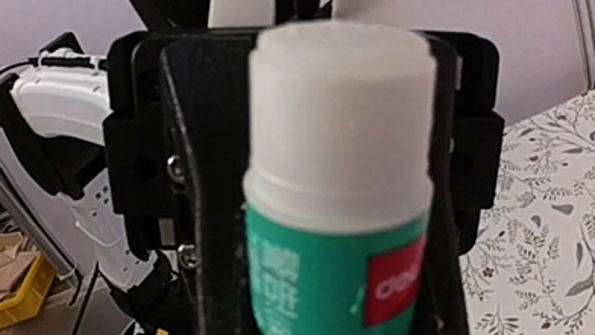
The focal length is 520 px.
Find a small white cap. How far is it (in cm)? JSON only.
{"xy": [342, 91], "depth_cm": 4.2}
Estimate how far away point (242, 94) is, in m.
0.09
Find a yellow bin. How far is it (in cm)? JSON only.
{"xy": [25, 303], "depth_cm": 83.4}
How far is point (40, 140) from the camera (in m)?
0.39
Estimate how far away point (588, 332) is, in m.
0.46
